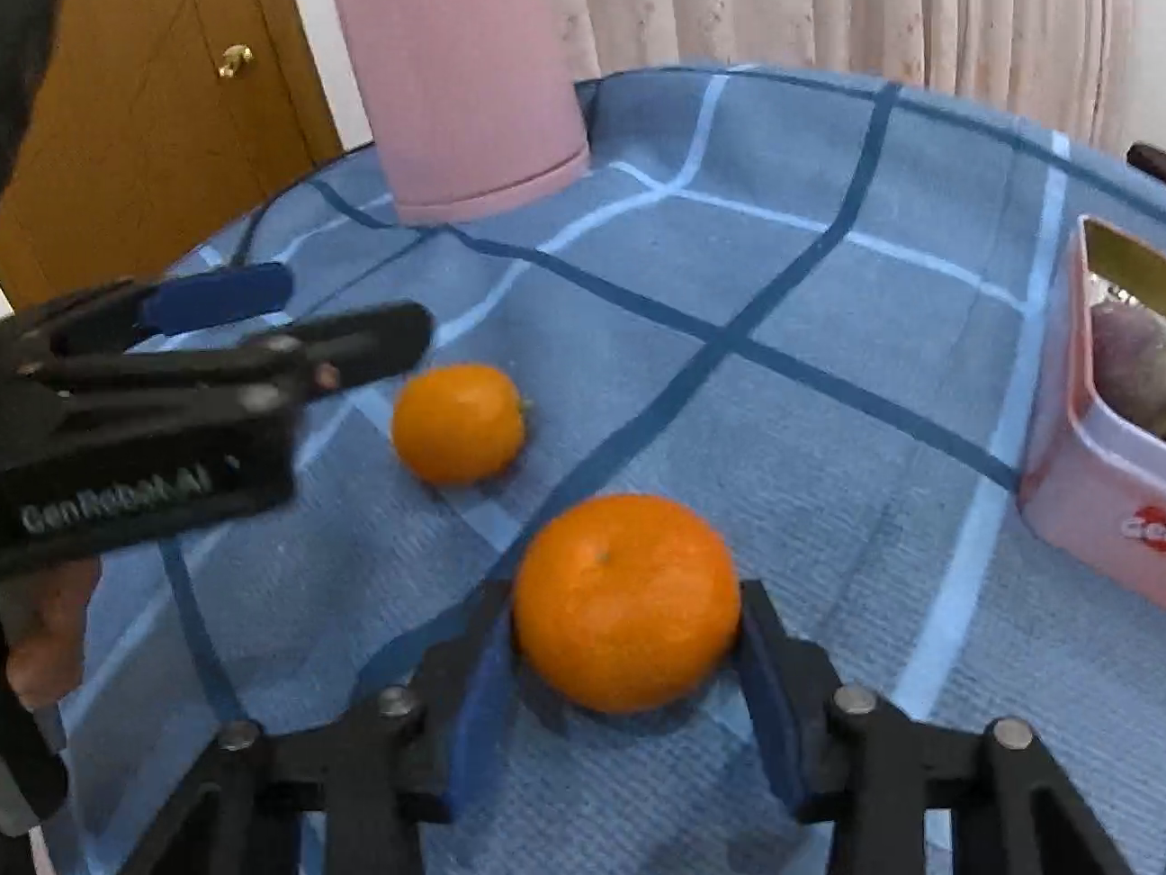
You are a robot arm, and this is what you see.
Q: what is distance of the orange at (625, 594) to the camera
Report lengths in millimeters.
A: 98 mm
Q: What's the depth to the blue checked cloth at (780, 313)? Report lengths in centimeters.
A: 20.0 cm
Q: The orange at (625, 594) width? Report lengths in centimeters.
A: 4.4 cm
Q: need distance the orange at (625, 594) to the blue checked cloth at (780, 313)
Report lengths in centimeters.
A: 14.3 cm
